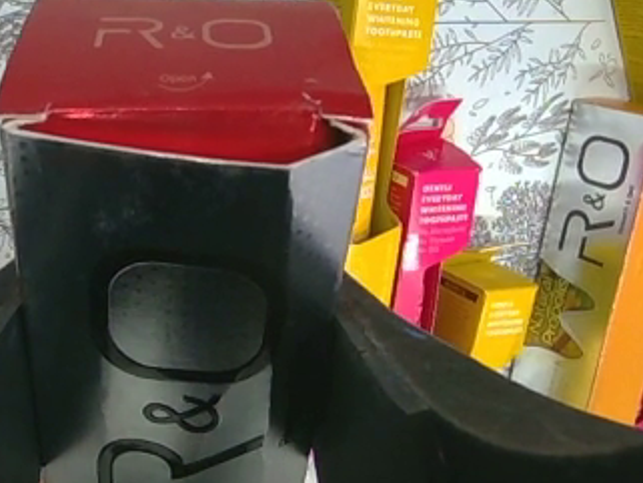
point 333,253 camera range: 107 mm
range to the silver carton seen at 159,427: 118 mm
lens-to-point 603,141 distance: 397 mm
depth margin point 463,287 over point 53,377: 261 mm
point 91,119 depth estimate: 90 mm
point 15,211 camera range: 96 mm
viewer distance to point 183,317: 106 mm
